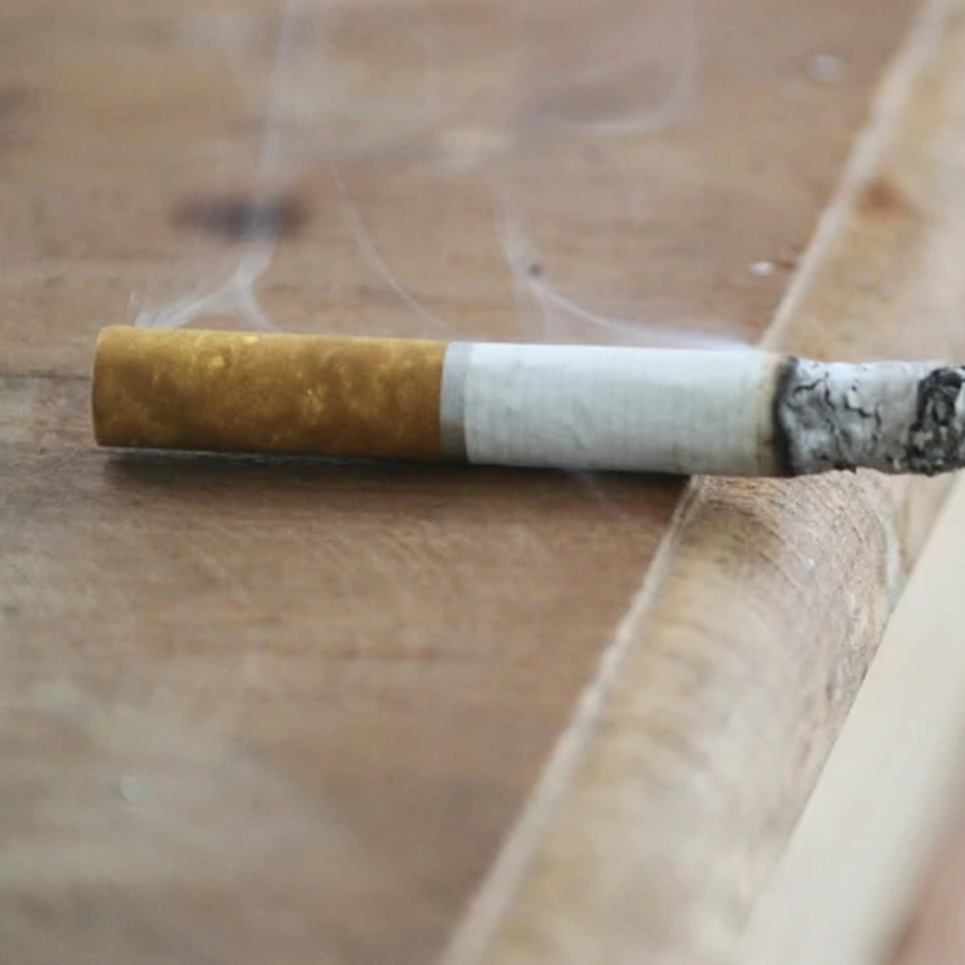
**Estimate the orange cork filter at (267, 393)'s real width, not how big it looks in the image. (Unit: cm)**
about 0.8 centimetres

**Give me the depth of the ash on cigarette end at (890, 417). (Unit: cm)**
about 17.4 centimetres

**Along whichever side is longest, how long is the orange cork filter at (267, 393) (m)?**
about 0.023 metres

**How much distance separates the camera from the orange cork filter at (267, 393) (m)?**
about 0.183 metres

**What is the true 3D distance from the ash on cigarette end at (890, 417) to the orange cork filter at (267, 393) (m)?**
about 0.042 metres

